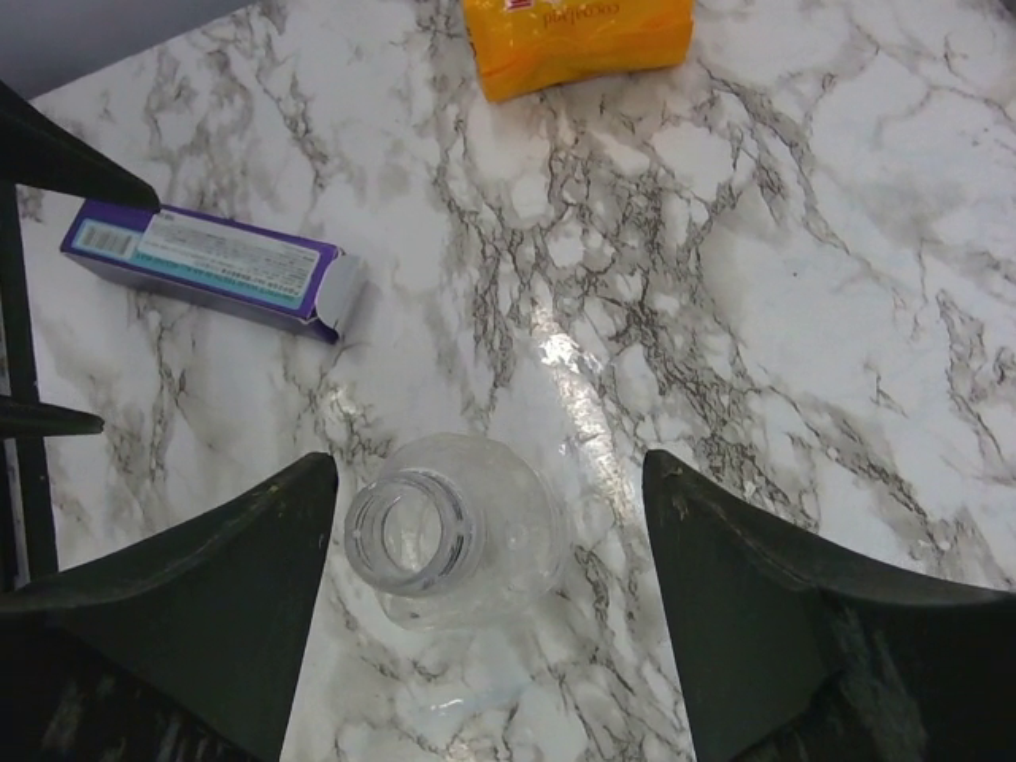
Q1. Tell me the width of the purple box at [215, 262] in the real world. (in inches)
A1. 2.2 in or so.

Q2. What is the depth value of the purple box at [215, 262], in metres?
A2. About 0.367 m from the camera.

